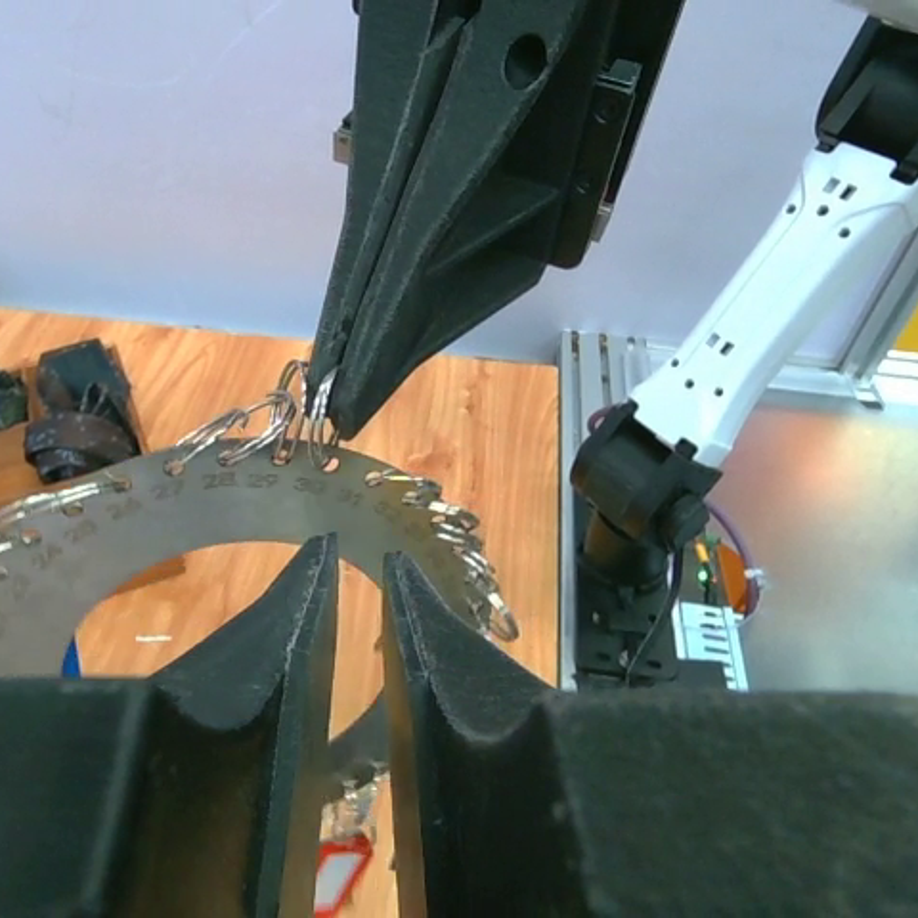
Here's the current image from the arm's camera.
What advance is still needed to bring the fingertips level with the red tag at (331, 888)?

Around 0.7 centimetres forward.

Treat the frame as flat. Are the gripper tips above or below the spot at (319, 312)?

The gripper tips appear below the spot at (319, 312) in the frame.

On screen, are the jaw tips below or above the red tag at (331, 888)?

The jaw tips appear above the red tag at (331, 888) in the picture.

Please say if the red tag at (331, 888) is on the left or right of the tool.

My answer: left.

